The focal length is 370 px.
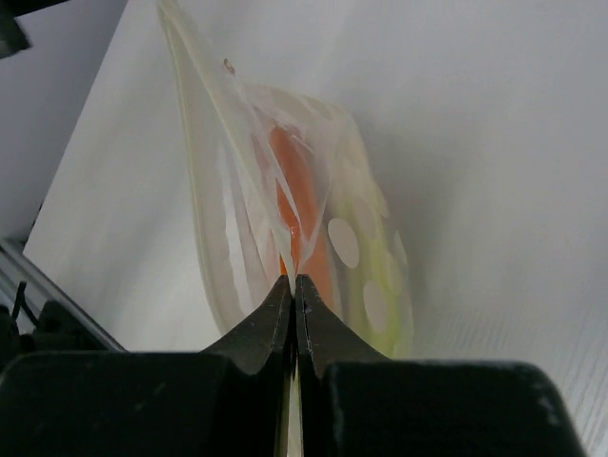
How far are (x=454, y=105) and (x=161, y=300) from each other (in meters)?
0.36

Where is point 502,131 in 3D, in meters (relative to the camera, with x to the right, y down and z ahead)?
(0.156, -0.076, 0.291)

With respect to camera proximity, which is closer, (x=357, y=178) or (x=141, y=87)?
(x=357, y=178)

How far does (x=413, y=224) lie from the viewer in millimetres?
310

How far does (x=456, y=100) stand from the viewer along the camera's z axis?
0.31m

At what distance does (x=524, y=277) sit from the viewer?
265mm

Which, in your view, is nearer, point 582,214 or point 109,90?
point 582,214

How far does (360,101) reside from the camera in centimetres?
35.6

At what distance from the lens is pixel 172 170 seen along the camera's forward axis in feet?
1.51

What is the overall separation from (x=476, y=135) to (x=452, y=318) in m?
0.15

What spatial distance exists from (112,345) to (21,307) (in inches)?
7.67

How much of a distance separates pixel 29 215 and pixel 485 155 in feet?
2.38

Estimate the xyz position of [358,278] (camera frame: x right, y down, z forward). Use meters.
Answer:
(0.044, 0.040, 0.302)

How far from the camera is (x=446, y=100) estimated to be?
0.32m

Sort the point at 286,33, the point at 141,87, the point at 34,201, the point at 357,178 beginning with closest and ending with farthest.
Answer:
the point at 357,178 < the point at 286,33 < the point at 141,87 < the point at 34,201

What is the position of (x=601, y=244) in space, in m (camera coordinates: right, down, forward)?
(0.200, 0.011, 0.248)

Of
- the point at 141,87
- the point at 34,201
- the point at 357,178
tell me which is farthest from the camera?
the point at 34,201

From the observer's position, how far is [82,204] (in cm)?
54.1

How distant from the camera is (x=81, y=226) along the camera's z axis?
1.747 feet

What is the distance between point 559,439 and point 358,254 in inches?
11.03

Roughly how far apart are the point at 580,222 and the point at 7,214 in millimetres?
789

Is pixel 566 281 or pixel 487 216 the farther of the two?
pixel 487 216

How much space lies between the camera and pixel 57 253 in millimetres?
549
